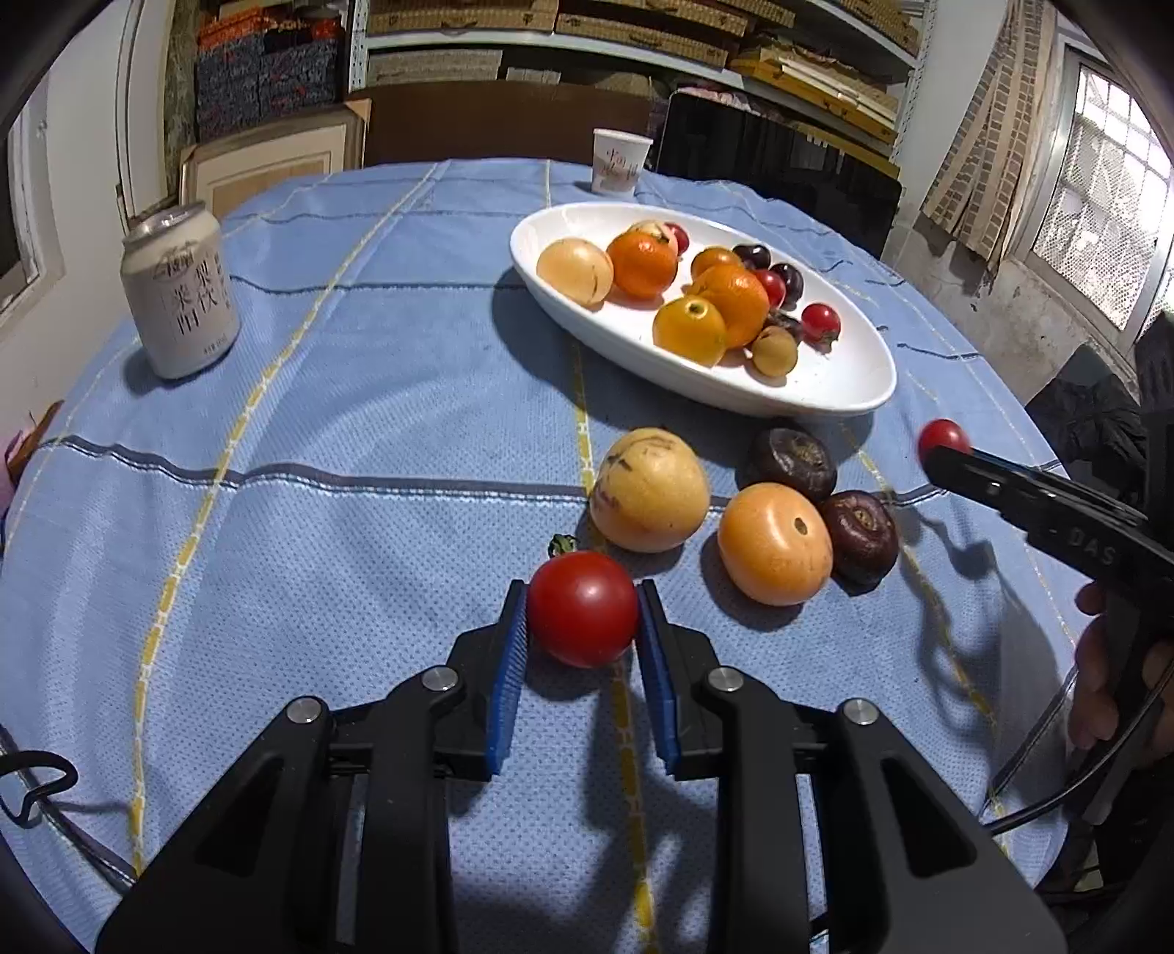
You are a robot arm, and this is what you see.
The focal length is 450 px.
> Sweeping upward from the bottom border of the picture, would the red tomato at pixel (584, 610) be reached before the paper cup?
Yes.
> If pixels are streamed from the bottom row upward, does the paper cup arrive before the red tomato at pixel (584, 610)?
No.
